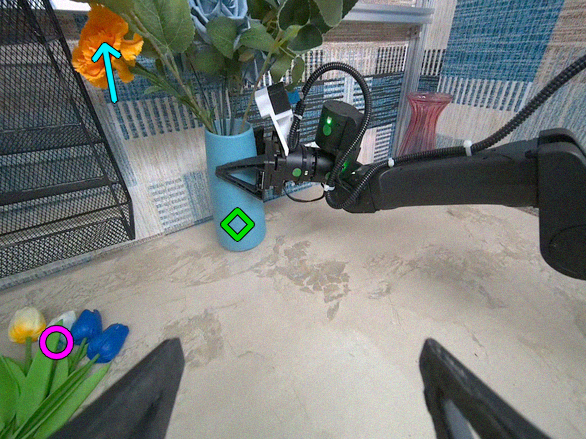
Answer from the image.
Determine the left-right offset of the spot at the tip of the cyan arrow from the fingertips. Left 8.4 inches.
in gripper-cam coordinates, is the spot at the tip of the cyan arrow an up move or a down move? Up.
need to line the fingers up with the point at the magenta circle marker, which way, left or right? Left.
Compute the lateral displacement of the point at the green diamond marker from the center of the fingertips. Left 4.2 inches.
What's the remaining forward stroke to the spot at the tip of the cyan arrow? 10.5 inches.
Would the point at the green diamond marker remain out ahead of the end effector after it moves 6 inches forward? Yes.
